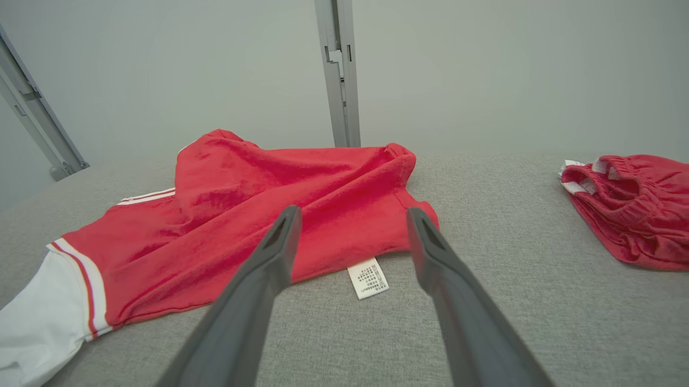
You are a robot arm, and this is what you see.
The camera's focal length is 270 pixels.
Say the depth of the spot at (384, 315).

The spot at (384, 315) sits about 19.0cm away.

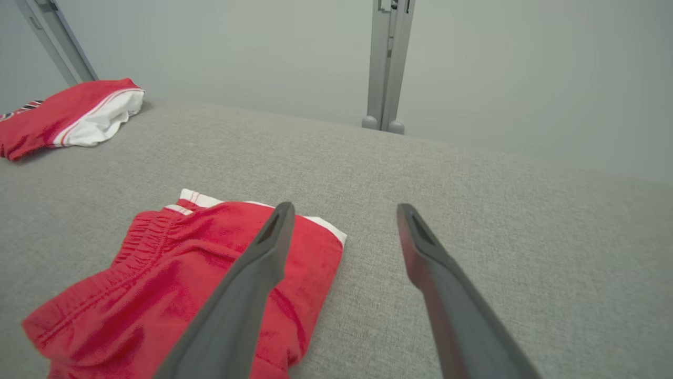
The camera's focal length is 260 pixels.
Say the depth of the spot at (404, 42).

The spot at (404, 42) sits about 53.3cm away.

